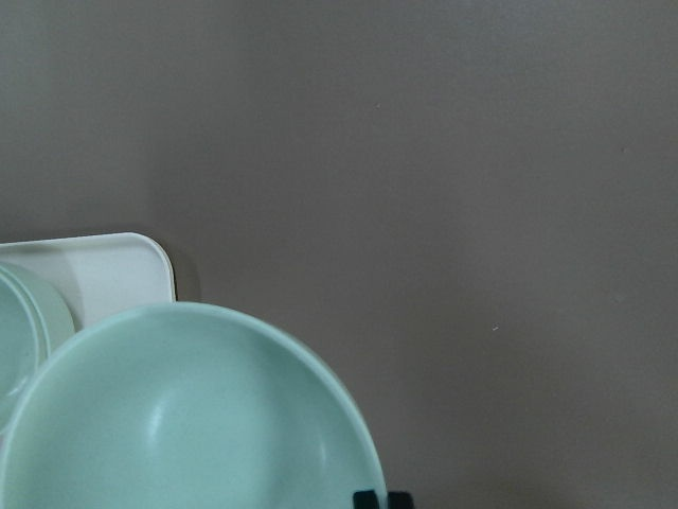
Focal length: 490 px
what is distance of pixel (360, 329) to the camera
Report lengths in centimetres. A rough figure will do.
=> 35cm.
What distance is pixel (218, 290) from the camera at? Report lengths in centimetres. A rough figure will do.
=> It's about 37cm away.
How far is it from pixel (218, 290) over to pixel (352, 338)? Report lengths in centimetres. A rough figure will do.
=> Straight line: 11cm.
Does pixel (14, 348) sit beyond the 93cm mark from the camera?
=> No.
